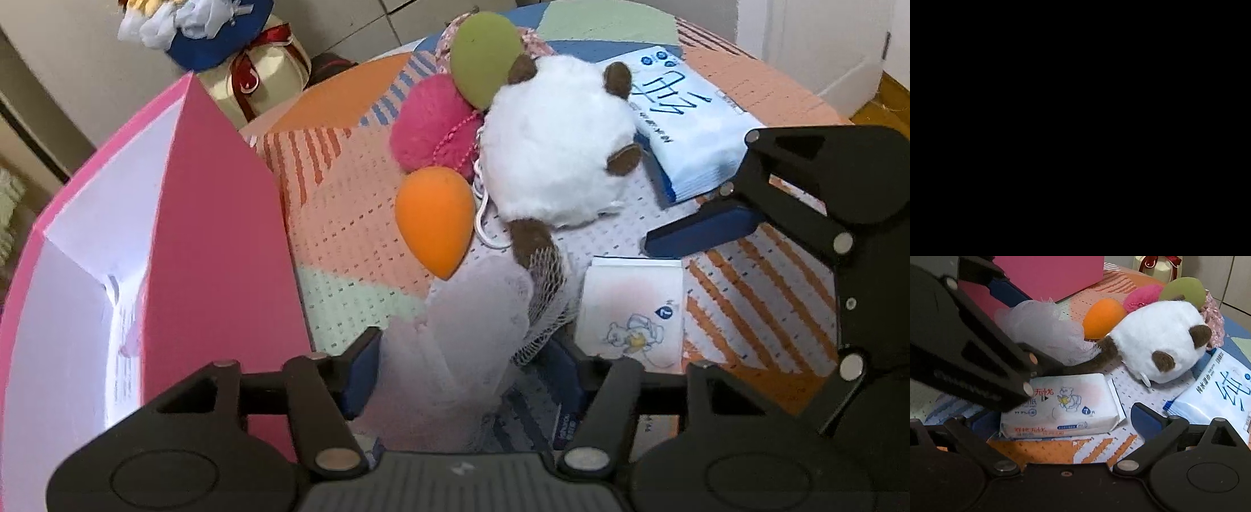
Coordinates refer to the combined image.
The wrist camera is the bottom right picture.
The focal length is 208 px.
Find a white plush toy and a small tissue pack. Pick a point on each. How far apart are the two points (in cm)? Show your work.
White plush toy: pixel (1158, 340), depth ≈ 14.1 cm
Small tissue pack: pixel (1060, 407), depth ≈ 13.5 cm
Difference in the image plane ≈ 8.5 cm
Depth difference = 14.1 − 13.5 = 0.6 cm
Distance = √(difference in the image plane² + depth difference²) = √(8.5² + 0.6²) = 8.5 cm
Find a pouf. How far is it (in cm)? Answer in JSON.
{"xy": [1041, 332], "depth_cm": 14.9}
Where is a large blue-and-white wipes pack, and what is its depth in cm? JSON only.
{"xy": [1216, 399], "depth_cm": 13.1}
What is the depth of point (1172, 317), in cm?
13.9
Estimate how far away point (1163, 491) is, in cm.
4.1
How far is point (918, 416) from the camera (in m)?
0.144
